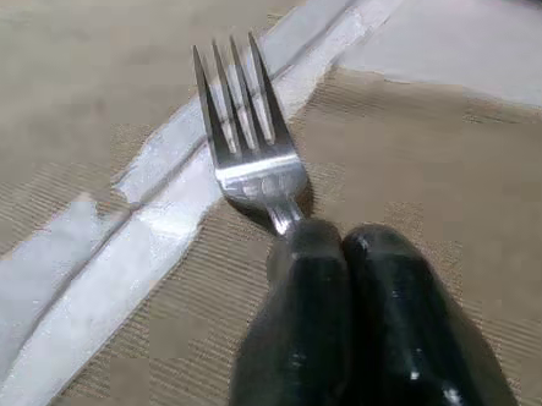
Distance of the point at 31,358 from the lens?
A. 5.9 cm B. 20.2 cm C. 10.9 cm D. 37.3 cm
C.
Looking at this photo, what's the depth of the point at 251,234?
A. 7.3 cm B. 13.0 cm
B.
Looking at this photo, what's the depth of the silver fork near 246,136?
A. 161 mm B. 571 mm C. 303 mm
A.
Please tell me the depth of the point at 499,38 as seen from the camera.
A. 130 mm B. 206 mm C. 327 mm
B.
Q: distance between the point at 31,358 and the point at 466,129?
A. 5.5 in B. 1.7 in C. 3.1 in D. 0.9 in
A.
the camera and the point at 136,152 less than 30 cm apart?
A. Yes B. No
A.
